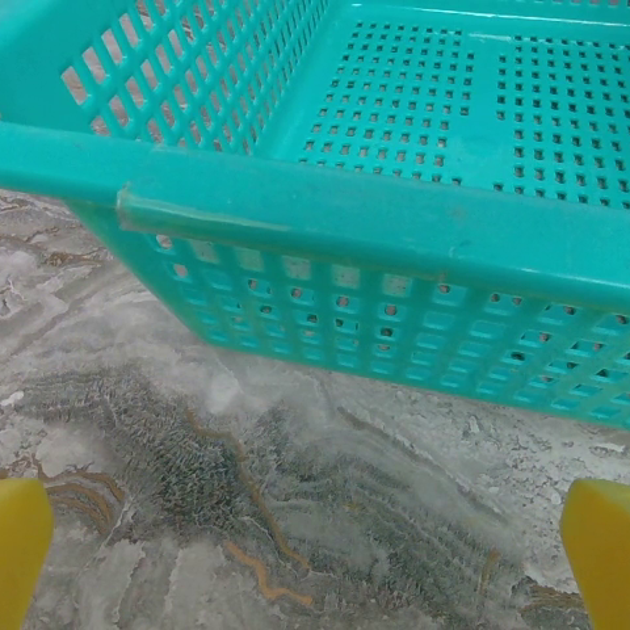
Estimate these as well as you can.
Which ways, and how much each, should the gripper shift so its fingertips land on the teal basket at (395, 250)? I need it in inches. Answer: Right by 0.5 inches, up by 1.9 inches, forward by 0.2 inches
